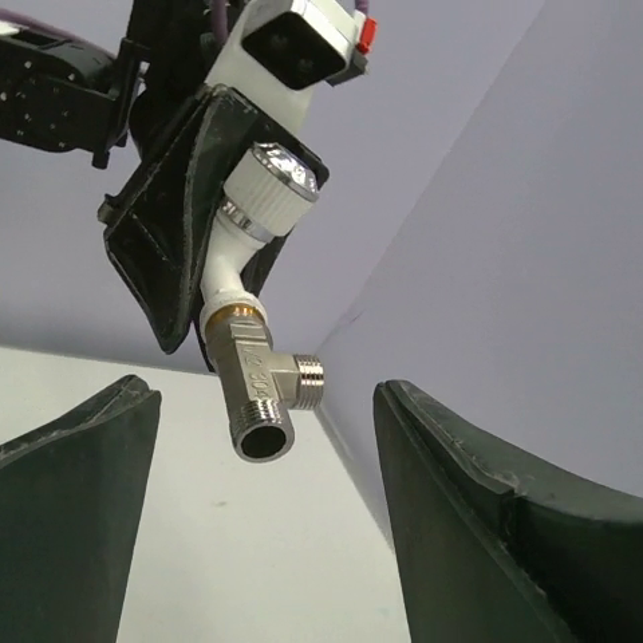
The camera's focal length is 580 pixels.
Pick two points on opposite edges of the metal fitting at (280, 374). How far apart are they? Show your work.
Real span ≈ 3.7 cm
Edges: (222, 391), (320, 363)
Span in the image = √((320 - 222)² + (391 - 363)²) = 102 px
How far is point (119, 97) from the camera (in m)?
0.338
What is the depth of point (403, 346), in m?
0.961
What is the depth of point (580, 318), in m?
0.717
